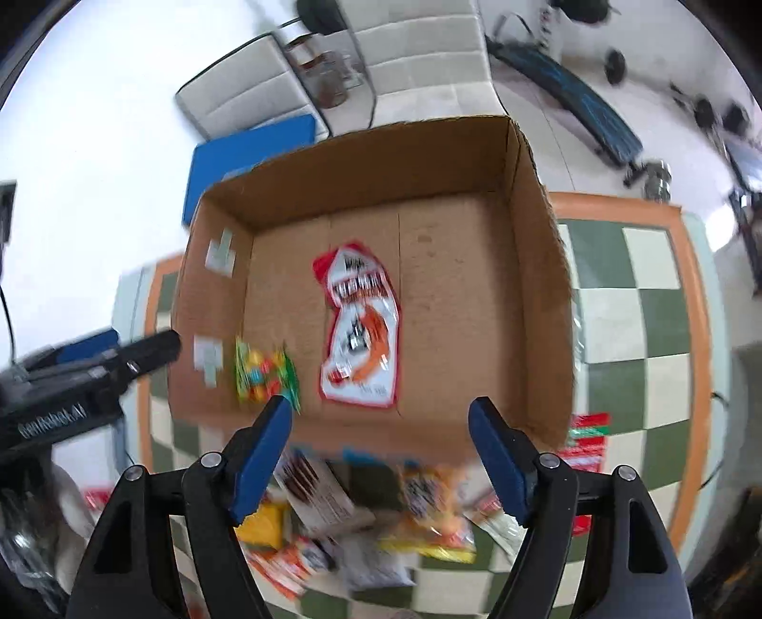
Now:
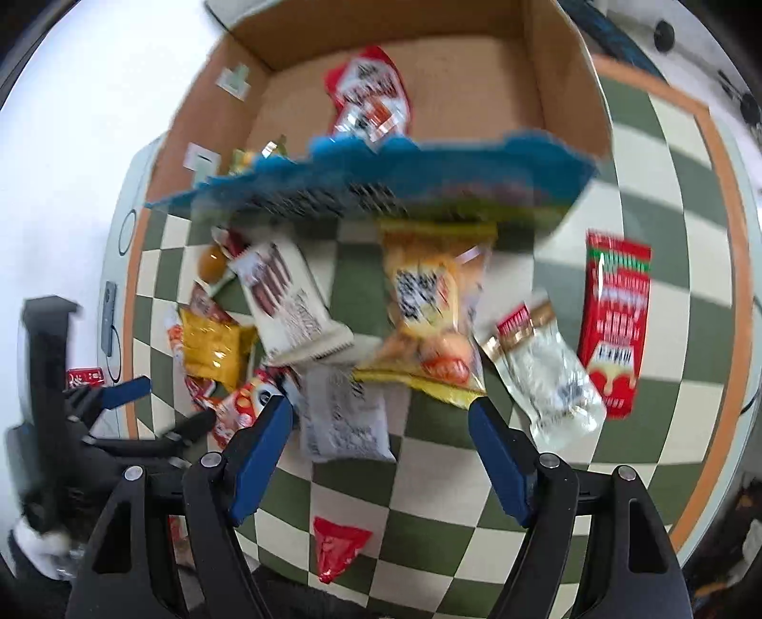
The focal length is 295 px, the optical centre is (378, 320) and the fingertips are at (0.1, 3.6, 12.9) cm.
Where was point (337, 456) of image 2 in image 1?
[371, 587]
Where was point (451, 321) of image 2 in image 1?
[447, 514]
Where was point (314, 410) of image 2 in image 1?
[350, 562]
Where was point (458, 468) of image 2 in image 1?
[461, 584]
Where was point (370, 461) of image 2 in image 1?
[396, 587]
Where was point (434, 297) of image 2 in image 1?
[433, 499]
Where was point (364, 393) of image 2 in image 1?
[387, 553]
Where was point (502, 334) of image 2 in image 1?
[484, 509]
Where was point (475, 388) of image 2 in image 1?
[467, 547]
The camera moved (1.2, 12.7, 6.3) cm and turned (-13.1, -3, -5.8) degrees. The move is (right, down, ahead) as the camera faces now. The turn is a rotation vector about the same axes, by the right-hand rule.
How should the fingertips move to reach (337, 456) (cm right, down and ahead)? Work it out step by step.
In image 1: (371, 587)
Lens distortion: too large to triangulate
Depth by eye ≈ 23.9 cm
Right of the camera ≈ -3.6 cm
Down from the camera ≈ 12.1 cm
Offset = (right, down, depth) − fingertips = (-3.6, 12.1, 23.9) − (0.1, 3.6, 12.9) = (-3.7, 8.5, 11.0) cm
Is that point where the fingertips would close? no
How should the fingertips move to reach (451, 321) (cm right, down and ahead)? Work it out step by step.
In image 1: (447, 514)
Lens distortion: too large to triangulate
Depth by eye ≈ 20.1 cm
Right of the camera = (x − centre x) × depth / focal length = (451 − 378) × 20.1 / 295 = 5.0 cm
Down from the camera = (y − centre y) × depth / focal length = (321 − 320) × 20.1 / 295 = 0.1 cm
Offset = (right, down, depth) − fingertips = (5.0, 0.1, 20.1) − (0.1, 3.6, 12.9) = (4.9, -3.5, 7.2) cm
Is that point where the fingertips would close? no
